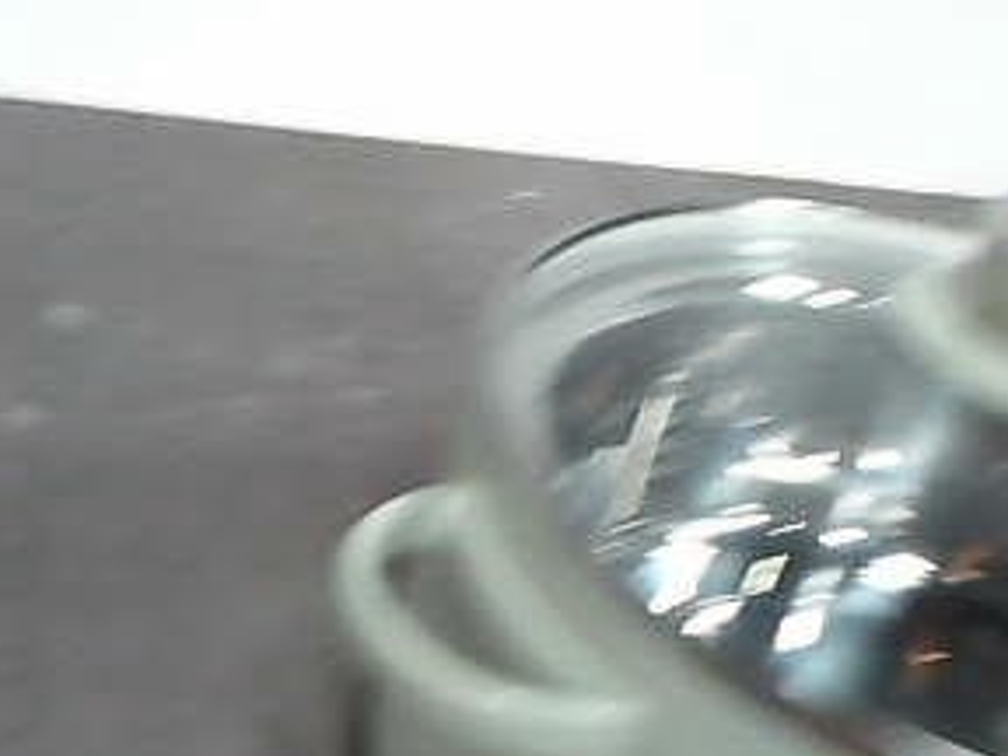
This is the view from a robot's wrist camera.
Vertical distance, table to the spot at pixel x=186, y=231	0.00 m
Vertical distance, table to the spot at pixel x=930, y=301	0.17 m
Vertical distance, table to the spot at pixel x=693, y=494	0.08 m
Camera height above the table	0.30 m
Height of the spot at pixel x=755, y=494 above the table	0.08 m
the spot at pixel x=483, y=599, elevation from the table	0.11 m
